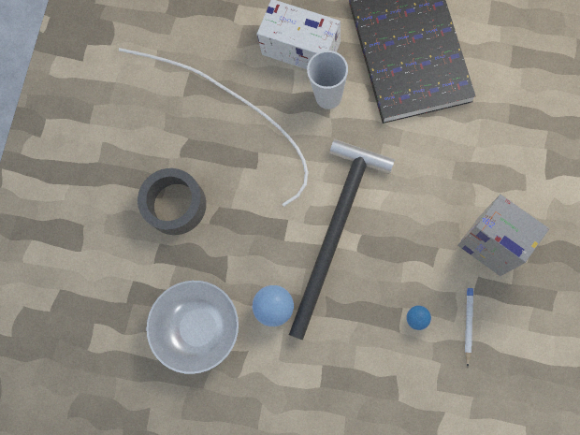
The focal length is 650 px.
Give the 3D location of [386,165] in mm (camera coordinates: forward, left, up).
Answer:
(1105, -165, 89)

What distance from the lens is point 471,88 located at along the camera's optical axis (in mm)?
1124

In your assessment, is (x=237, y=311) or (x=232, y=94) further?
(x=232, y=94)

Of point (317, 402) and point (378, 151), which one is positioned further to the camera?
point (378, 151)

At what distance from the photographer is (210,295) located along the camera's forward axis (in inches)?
42.70

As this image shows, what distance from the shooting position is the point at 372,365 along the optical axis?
3.477 feet

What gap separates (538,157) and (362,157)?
30.7 centimetres

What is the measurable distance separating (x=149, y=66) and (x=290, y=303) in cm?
51.1

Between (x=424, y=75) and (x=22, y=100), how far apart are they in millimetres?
722

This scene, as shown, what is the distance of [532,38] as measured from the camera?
1.163m

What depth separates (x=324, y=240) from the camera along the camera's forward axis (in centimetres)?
109.1

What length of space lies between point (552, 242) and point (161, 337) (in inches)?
26.32

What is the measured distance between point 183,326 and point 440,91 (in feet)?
1.947

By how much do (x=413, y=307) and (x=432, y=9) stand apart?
53.4 centimetres

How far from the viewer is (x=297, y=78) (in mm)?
1180

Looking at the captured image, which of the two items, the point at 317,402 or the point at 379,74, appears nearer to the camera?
the point at 317,402

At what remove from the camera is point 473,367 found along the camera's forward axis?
3.434 ft

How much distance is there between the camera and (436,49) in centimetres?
114.5

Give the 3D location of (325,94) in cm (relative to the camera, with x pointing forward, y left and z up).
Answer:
(108.4, -5.8, 20.4)

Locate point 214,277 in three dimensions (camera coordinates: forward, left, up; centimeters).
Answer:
(111.2, 12.7, -10.1)

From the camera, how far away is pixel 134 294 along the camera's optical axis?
1.116 metres
